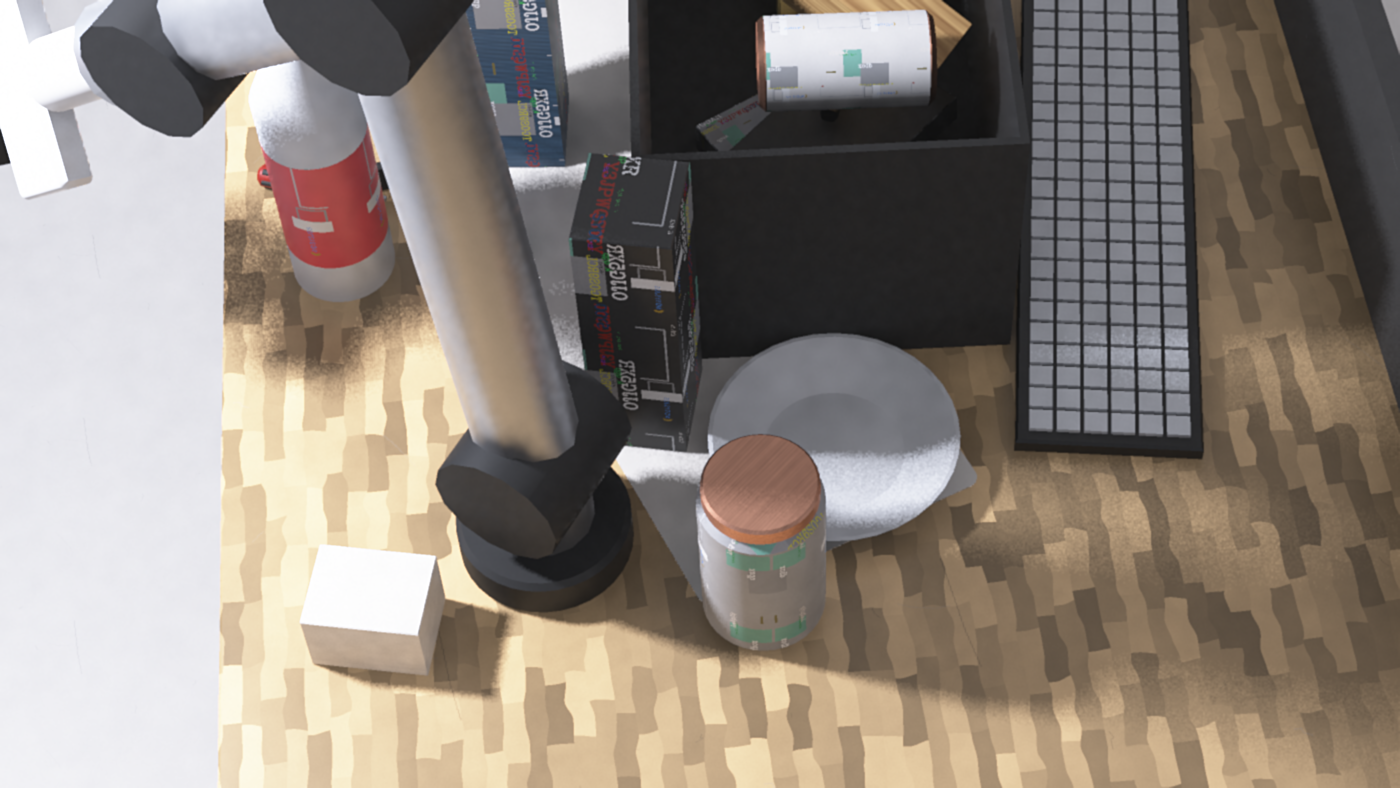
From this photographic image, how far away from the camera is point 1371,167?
186.2cm

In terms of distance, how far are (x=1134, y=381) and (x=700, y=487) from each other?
369mm

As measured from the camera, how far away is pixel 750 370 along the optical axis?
6.125ft

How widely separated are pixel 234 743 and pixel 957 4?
821 millimetres

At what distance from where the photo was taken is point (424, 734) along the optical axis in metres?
1.734

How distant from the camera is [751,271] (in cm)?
182.0

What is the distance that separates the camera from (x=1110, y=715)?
5.654 ft

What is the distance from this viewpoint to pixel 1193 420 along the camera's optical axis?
6.033 ft

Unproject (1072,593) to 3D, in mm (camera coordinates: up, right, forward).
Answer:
(-134, 251, 1778)

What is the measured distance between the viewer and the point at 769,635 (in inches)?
68.40

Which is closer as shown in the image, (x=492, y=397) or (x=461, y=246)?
(x=461, y=246)

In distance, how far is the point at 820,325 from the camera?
187.3 cm

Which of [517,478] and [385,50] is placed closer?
[385,50]

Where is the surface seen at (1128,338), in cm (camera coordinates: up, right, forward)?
(3.9, 30.4, 187.8)

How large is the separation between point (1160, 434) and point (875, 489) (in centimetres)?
20.1

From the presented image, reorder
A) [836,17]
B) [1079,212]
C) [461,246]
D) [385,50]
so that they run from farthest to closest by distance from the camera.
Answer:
[1079,212] > [836,17] > [461,246] > [385,50]

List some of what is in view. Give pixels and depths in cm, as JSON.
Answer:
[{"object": "box", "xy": [639, 292], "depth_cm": 171.0}]

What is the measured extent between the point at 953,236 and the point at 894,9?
0.185 m
